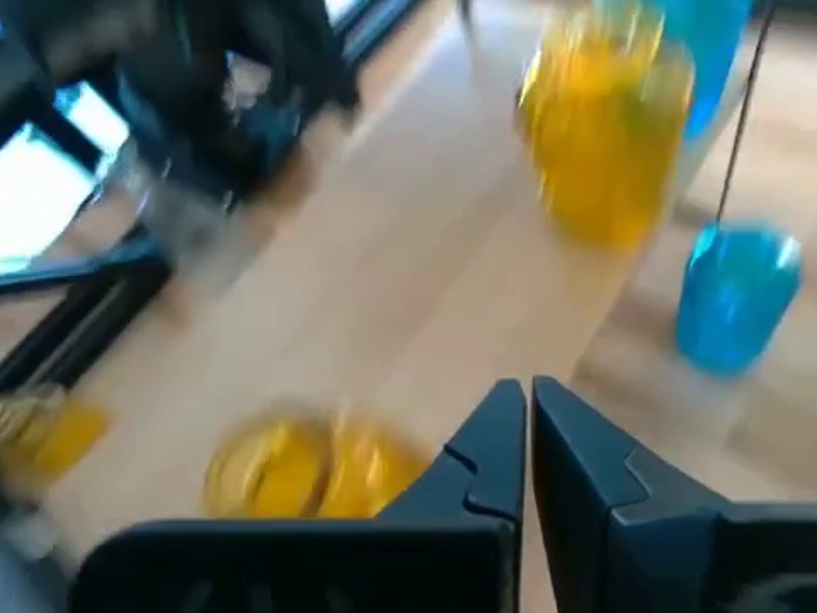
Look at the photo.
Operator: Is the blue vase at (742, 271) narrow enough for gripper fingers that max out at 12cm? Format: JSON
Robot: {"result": true}
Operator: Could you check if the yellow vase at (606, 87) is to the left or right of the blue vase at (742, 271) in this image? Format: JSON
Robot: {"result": "left"}
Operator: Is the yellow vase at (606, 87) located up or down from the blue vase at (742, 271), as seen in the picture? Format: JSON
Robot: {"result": "up"}
